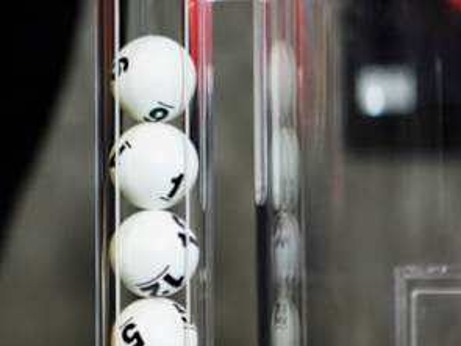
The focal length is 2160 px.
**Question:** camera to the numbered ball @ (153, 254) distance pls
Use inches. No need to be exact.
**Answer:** 38 in

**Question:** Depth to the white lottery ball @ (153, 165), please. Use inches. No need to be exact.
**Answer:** 38 in

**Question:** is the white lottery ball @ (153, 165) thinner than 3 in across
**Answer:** yes

